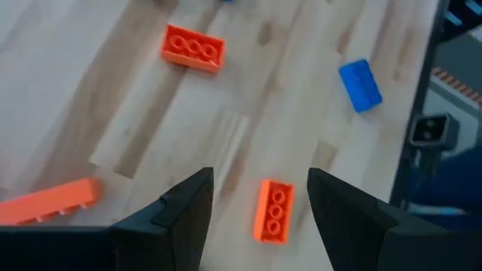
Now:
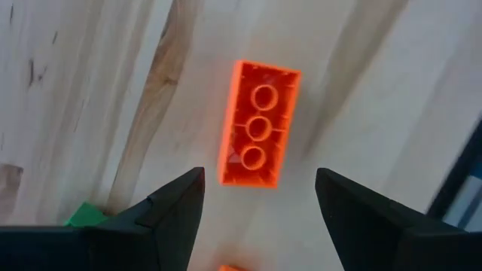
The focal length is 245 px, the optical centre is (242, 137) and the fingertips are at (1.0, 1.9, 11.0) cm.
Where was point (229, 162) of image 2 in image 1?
[263, 229]
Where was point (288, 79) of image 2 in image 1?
[288, 188]
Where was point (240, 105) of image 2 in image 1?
[268, 200]
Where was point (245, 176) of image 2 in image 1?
[270, 238]
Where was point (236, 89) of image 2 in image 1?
[267, 192]
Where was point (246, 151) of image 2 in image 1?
[270, 223]
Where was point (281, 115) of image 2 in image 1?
[286, 206]
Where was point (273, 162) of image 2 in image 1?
[283, 230]
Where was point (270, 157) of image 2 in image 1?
[282, 228]
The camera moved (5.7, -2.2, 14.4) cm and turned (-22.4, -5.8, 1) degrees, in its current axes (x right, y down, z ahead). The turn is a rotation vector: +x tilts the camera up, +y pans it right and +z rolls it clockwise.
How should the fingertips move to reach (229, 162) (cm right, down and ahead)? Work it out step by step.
Match in image 1: (263, 229)
Lens distortion: small
Without the rotation = (263, 229) rotated by (22.4, 5.8, -1) degrees = (287, 129)
Disparity in x = 287 − 229 = 58 px
Pixels from centre = 287 − 242 = 45 px
Depth = (focal length × move right − pixels from centre × move ahead) / disparity = (245 × 5.7 − 45 × 14.4) / 58 = (1396.5 − 648) / 58 = 748.5 / 58 = 12.9 cm
Right of the camera = (x − centre x) × depth / focal length = (229 − 242) × 12.9 / 245 = -0.7 cm
Down from the camera = (y − centre y) × depth / focal length = (162 − 137) × 12.9 / 245 = 1.3 cm
Offset = (right, down, depth) − fingertips = (-0.7, 1.3, 12.9) − (1.0, 1.9, 11.0) = (-1.7, -0.6, 1.9) cm
Would closing now pinch that exact spot? no
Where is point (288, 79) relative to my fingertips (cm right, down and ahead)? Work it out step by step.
Match in image 1: (288, 188)
Lens distortion: small
Without the rotation = (288, 188) rotated by (22.4, 5.8, -1) degrees = (314, 90)
Disparity in x = 314 − 288 = 26 px
Pixels from centre = 314 − 242 = 72 px
Depth = (focal length × move right − pixels from centre × move ahead) / disparity = (245 × 5.7 − 72 × 14.4) / 26 = (1396.5 − 1036.8) / 26 = 359.7 / 26 = 13.8 cm
Right of the camera = (x − centre x) × depth / focal length = (288 − 242) × 13.8 / 245 = 2.6 cm
Down from the camera = (y − centre y) × depth / focal length = (79 − 137) × 13.8 / 245 = -3.3 cm
Offset = (right, down, depth) − fingertips = (2.6, -3.3, 13.8) − (1.0, 1.9, 11.0) = (1.6, -5.2, 2.8) cm
Would closing now pinch that exact spot? no
